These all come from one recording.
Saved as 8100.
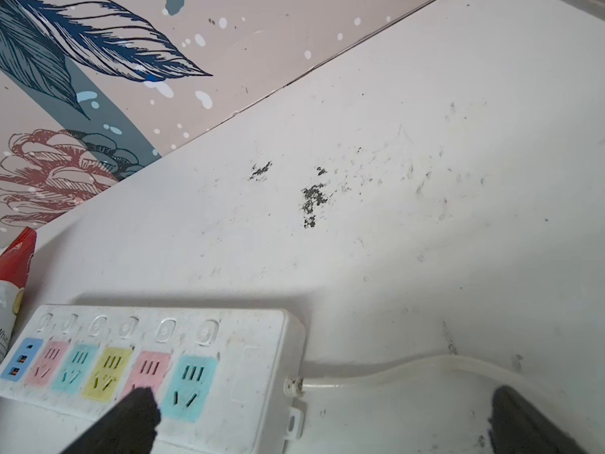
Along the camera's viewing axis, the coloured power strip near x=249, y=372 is 19.9 cm out.
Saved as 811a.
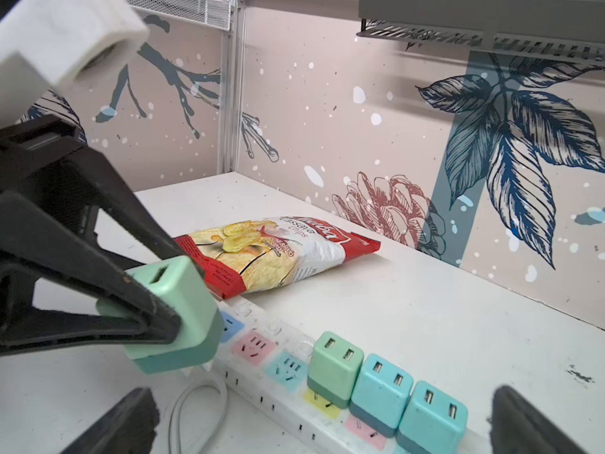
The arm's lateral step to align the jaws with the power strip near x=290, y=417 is 2.5 cm to the left.
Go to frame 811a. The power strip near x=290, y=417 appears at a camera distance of 28.8 cm.
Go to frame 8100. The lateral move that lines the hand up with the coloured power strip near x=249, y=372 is 4.1 cm to the left.
